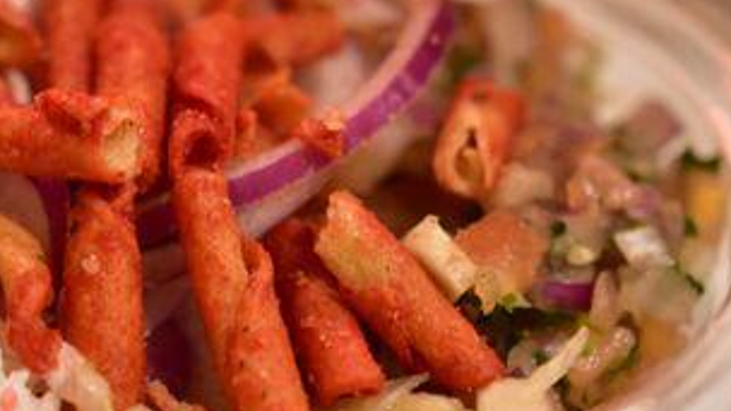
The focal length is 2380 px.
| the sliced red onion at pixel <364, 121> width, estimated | 0.7 cm. |
